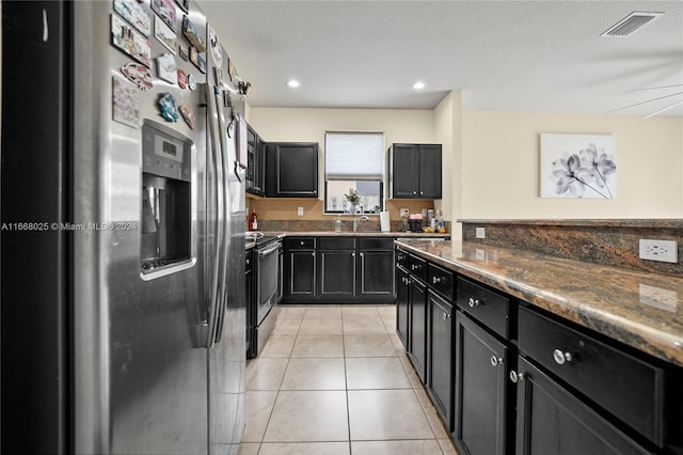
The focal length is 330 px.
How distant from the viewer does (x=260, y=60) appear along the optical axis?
3.49m

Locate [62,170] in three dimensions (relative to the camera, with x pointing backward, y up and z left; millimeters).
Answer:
(-654, 115, 560)

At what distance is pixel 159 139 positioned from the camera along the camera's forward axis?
87 centimetres

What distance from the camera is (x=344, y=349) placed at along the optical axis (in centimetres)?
276

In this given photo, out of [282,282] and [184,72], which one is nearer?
[184,72]

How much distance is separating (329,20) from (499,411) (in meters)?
2.99

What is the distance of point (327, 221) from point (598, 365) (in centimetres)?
438

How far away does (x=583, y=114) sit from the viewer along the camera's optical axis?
5172mm

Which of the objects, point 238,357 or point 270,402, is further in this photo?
point 270,402

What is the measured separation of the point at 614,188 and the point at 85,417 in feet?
21.9

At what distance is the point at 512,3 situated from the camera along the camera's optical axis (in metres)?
2.56

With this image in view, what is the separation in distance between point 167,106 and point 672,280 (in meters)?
1.60

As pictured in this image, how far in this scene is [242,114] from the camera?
5.30 ft

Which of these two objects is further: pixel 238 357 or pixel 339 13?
pixel 339 13

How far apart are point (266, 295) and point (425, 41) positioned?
280cm

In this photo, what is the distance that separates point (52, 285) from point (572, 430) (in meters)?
1.17

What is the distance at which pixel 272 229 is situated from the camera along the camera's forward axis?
4.93m

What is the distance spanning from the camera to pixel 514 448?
1006 mm

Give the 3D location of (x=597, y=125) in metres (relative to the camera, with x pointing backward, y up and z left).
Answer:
(-5.19, 1.62, -4.07)

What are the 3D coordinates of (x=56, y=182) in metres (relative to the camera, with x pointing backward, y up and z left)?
(-0.65, 0.09, 0.57)

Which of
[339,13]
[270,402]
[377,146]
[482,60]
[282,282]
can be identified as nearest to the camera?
[270,402]

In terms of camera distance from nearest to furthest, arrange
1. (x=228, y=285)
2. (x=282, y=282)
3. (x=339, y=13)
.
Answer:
1. (x=228, y=285)
2. (x=339, y=13)
3. (x=282, y=282)

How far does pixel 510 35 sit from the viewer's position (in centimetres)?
300
